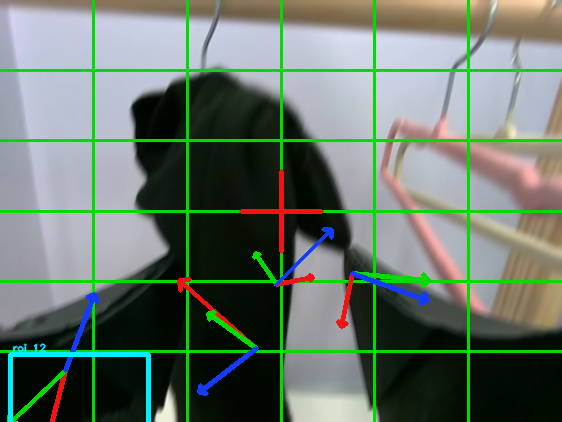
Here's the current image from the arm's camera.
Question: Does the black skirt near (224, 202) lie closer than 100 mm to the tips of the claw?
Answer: Yes.

